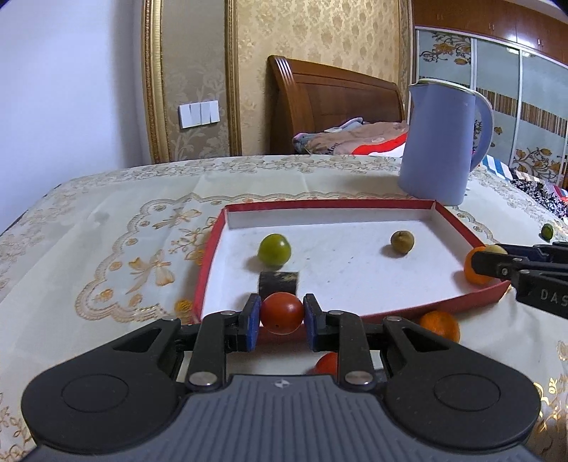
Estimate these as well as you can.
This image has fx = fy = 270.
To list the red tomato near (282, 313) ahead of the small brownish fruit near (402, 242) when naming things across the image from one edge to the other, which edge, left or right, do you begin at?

left

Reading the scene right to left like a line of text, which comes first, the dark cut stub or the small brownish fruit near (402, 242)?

the small brownish fruit

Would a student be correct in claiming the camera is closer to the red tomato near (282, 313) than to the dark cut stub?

yes

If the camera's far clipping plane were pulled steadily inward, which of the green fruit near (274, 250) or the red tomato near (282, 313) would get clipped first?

the green fruit

